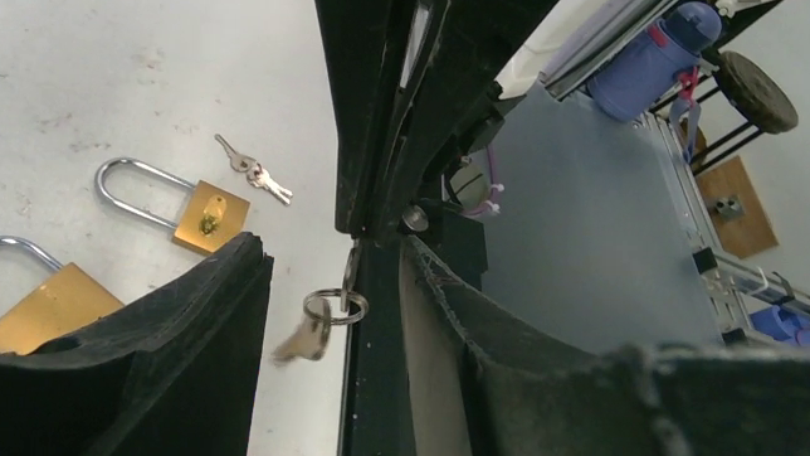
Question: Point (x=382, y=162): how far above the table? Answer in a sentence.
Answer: It's 278 millimetres up.

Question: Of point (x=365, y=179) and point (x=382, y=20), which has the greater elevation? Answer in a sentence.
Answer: Point (x=382, y=20) is higher.

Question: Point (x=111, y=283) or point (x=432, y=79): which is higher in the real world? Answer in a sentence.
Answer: It's point (x=432, y=79).

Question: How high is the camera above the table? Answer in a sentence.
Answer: It's 378 millimetres up.

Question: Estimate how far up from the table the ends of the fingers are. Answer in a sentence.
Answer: The drop is 260 millimetres.

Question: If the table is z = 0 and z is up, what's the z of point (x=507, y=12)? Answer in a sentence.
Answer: Its height is 334 millimetres.

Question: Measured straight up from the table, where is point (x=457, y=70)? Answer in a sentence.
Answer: Its height is 316 millimetres.

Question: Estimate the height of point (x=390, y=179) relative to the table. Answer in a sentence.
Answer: It's 276 millimetres up.

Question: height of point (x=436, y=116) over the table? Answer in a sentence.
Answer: It's 302 millimetres up.

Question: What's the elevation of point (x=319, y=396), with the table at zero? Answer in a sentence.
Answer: Its height is 0 millimetres.

